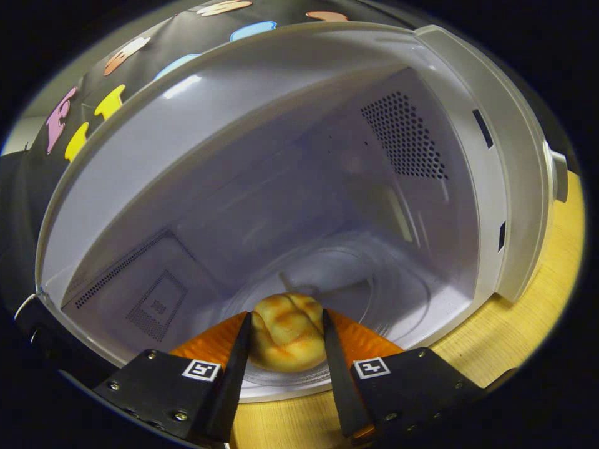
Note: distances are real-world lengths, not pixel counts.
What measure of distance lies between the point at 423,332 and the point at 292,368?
0.09 meters

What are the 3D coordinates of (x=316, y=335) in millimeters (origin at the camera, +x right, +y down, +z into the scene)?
(11, 77, 107)

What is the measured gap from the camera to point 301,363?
0.307 ft

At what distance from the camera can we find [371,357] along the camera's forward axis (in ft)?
0.24

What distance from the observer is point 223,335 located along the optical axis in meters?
0.10

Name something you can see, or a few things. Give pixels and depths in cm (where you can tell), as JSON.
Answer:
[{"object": "glass turntable", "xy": [382, 293]}, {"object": "open microwave", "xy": [282, 187]}, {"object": "golden bread roll", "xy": [287, 330], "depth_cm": 10.7}]

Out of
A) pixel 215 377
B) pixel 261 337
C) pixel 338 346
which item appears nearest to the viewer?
pixel 215 377

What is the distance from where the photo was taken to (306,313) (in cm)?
12.1

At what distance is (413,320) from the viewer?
119mm

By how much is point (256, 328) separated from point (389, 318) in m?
0.10

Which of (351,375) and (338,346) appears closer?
(351,375)

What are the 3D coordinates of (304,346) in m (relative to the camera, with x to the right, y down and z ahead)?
(0.004, 0.081, 0.099)

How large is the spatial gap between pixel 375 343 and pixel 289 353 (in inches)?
1.97

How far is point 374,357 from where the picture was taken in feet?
0.23

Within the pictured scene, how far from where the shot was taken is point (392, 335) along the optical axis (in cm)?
11.8

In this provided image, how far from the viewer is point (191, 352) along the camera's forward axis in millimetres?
73

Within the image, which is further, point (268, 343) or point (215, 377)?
point (268, 343)

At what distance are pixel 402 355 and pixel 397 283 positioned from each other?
105 millimetres
